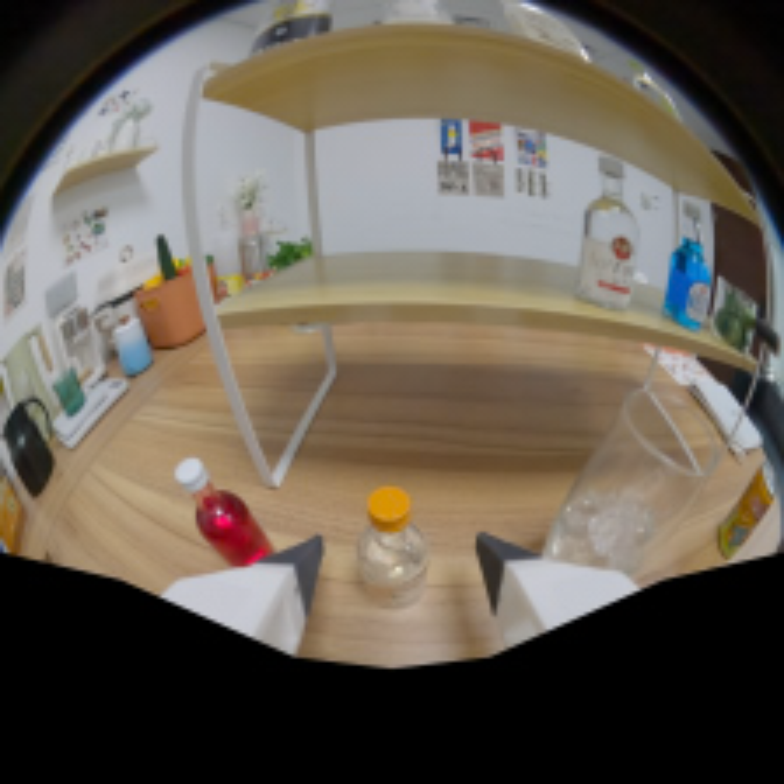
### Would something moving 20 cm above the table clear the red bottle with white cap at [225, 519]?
yes

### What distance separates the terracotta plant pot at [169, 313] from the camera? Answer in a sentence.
The camera sees the terracotta plant pot at [169, 313] at a depth of 49.5 cm.

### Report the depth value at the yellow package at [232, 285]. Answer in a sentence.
From where the picture was taken, the yellow package at [232, 285] is about 57.9 cm away.

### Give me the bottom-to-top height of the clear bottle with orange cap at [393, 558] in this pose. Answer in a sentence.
The clear bottle with orange cap at [393, 558] stands 9.8 cm high.

